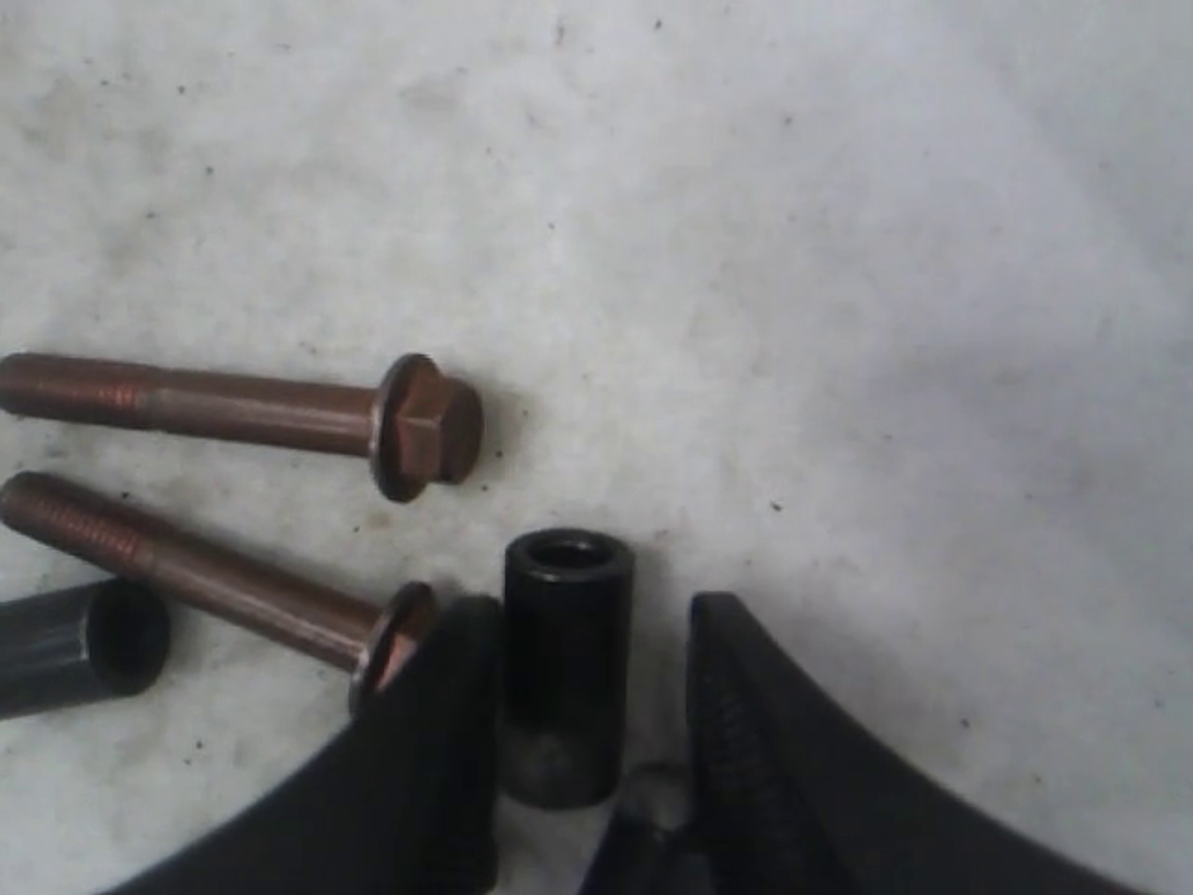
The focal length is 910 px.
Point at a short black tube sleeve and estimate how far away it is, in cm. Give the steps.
Pixel: (565, 655)
Edge pixels: (558, 808), (571, 529)
Apparent span = √((571 - 558)² + (808 - 529)²) = 279 px
Real span ≈ 3.7 cm
Depth = focal length × real span / apparent span = 910 × 3.7 / 279 = 12.1 cm
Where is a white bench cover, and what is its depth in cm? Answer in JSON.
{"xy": [893, 278], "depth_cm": 11.9}
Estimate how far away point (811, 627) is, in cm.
12.8
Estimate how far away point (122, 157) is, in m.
0.13
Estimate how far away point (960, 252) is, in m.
0.12
